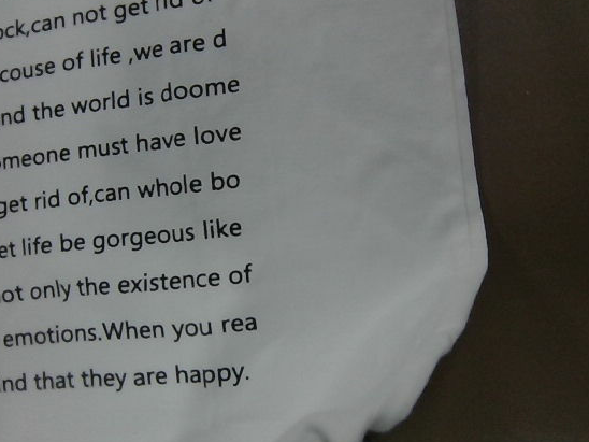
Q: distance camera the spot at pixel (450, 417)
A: ~8.5 inches.
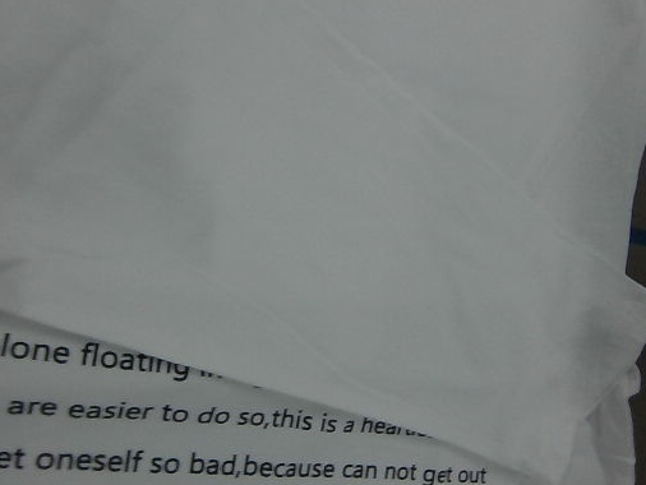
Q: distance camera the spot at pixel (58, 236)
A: ~9.0 inches.
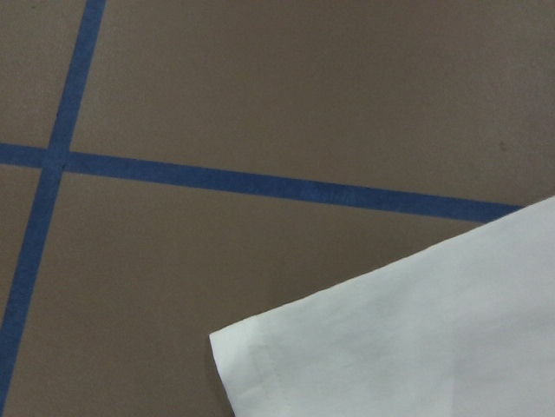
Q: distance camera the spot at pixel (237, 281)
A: ~6.9 inches.
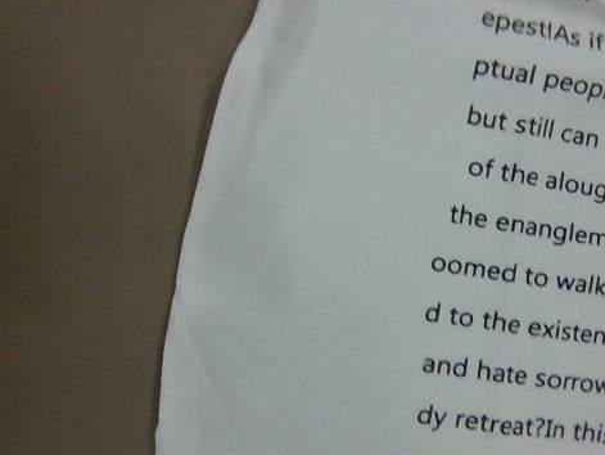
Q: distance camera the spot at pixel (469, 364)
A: ~10.2 inches.
